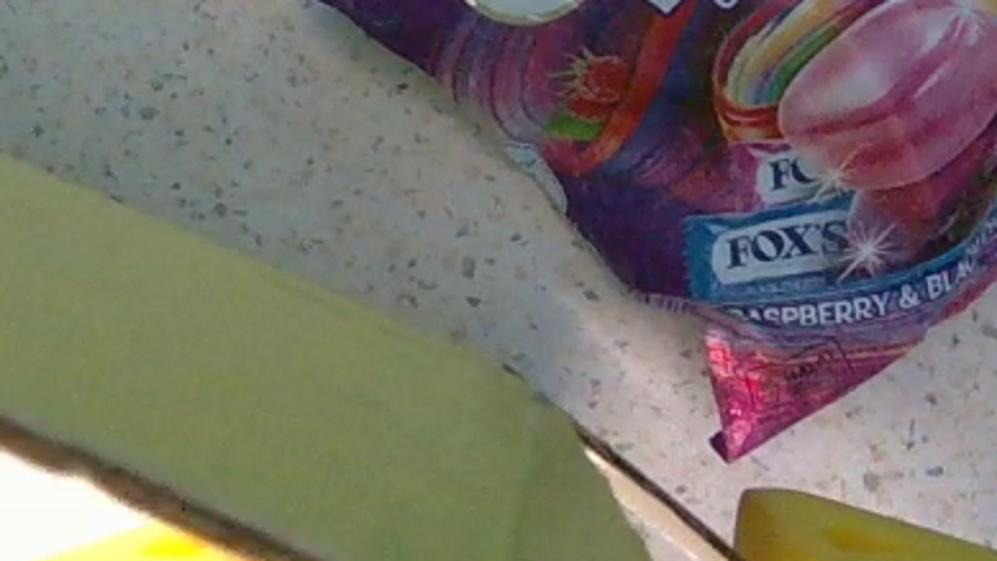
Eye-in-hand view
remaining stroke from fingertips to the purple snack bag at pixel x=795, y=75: 112 mm
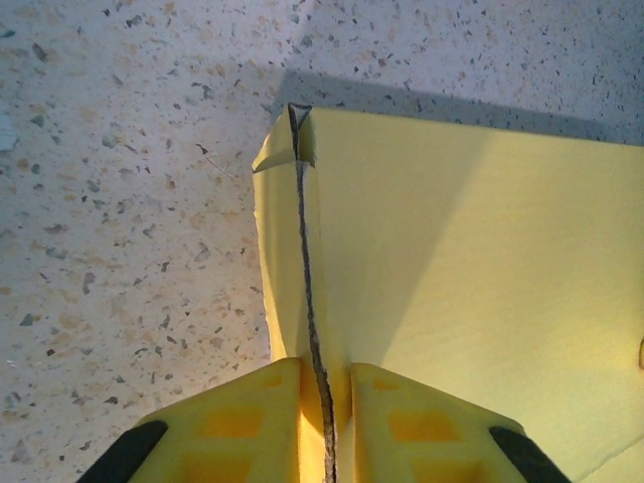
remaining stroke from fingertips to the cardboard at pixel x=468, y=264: 38 mm
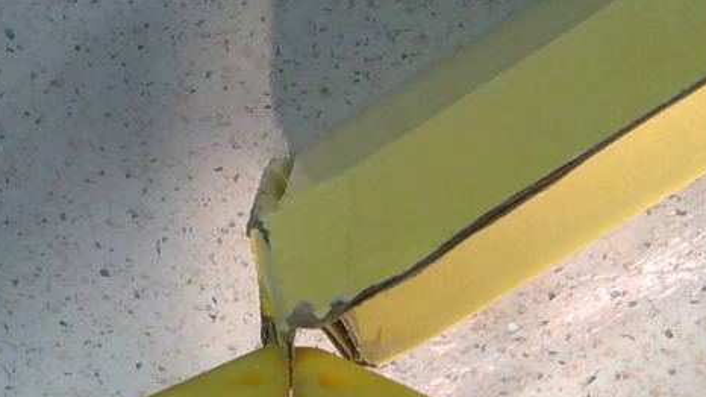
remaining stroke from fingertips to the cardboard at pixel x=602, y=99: 23 mm
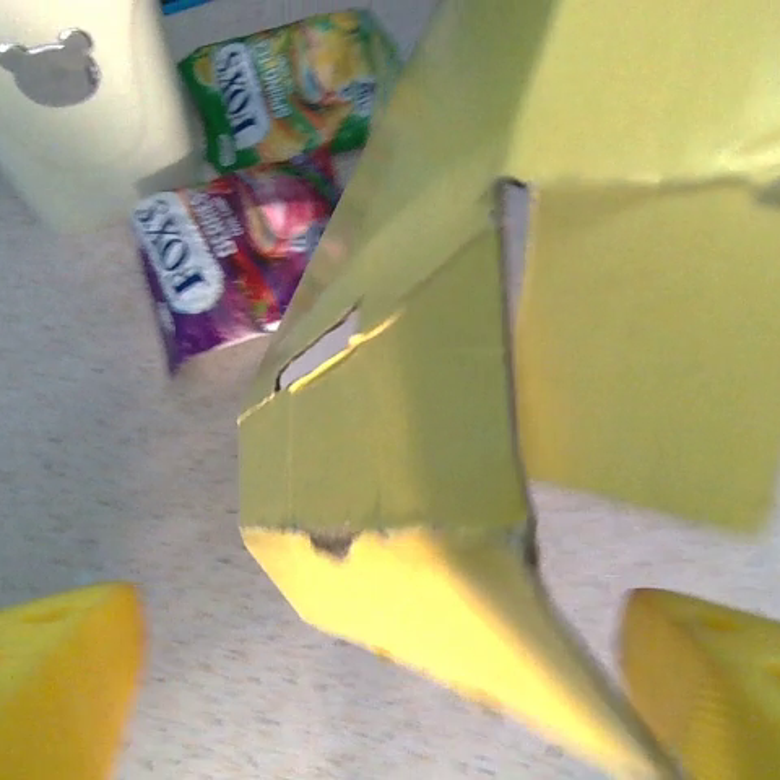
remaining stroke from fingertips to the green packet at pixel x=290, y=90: 428 mm
